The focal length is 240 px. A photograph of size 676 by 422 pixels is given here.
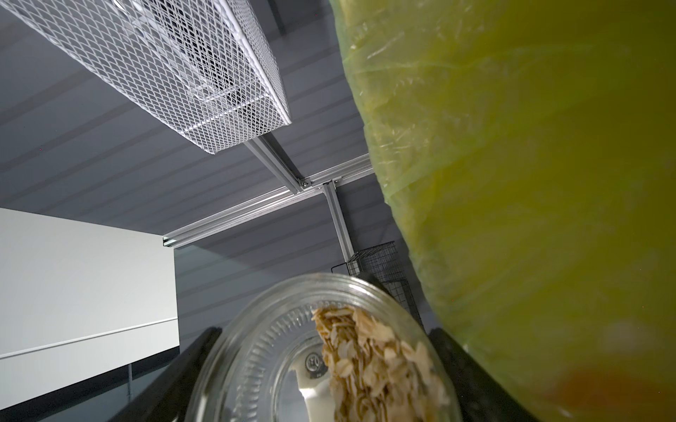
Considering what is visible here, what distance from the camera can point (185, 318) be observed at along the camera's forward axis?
0.71m

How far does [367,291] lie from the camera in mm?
81

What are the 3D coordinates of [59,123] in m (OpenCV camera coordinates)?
(-0.377, -0.109, 0.333)

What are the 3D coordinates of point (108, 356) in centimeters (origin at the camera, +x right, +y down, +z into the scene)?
(-133.7, 85.5, 144.7)

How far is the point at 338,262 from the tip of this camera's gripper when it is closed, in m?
0.56

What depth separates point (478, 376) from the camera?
68mm

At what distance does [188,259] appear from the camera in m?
0.75

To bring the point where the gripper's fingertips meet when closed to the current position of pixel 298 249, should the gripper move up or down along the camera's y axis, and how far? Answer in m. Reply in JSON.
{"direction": "down", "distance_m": 0.063}

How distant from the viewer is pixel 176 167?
488 mm

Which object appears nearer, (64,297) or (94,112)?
(94,112)

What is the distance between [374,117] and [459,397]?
11.1cm

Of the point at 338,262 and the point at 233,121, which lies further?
the point at 338,262

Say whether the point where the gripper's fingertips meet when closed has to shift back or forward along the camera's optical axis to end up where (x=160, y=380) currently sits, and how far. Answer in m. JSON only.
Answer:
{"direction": "back", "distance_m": 0.027}

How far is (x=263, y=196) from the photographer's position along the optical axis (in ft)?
2.33

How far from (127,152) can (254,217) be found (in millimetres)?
357

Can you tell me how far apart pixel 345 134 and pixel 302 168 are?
0.491 feet

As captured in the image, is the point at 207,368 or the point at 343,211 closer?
the point at 207,368

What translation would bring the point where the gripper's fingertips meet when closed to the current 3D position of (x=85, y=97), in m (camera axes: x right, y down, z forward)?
(-0.320, -0.186, 0.216)

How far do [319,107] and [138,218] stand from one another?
546mm

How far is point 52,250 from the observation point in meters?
1.14

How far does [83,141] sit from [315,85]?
377 millimetres

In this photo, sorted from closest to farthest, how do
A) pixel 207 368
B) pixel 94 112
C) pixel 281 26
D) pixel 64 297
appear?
pixel 207 368 → pixel 281 26 → pixel 94 112 → pixel 64 297

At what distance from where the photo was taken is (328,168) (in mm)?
682

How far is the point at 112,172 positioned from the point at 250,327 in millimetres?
537

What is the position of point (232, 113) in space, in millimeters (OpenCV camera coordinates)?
(-93, -86, 233)

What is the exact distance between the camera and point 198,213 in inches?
27.26

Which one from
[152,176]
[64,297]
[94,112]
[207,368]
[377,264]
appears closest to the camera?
[207,368]
